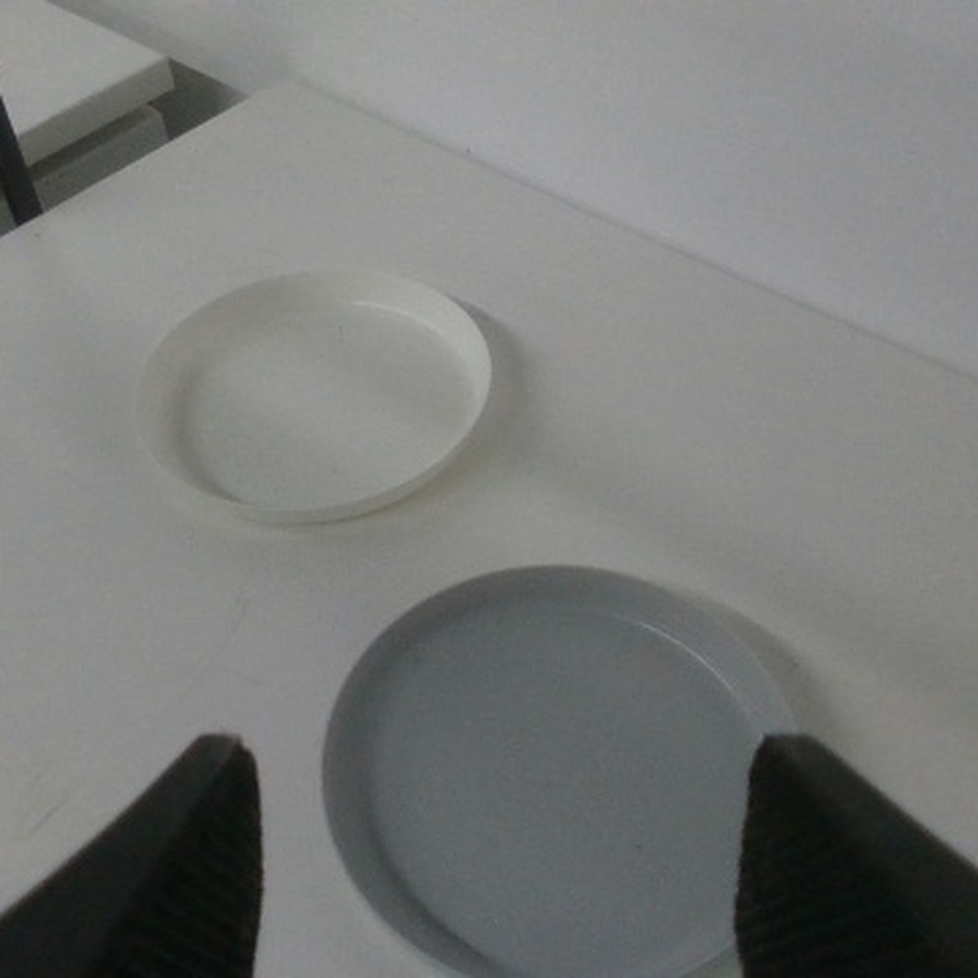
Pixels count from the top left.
how much do we shift the wrist sideways to center the fingers on the grey bowl at 555,762
In centimetres, please. Format: JSON Positive means left. Answer: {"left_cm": -3.8}
Camera distance of the grey bowl at 555,762 in centimetres? Format: JSON Answer: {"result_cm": 49.2}
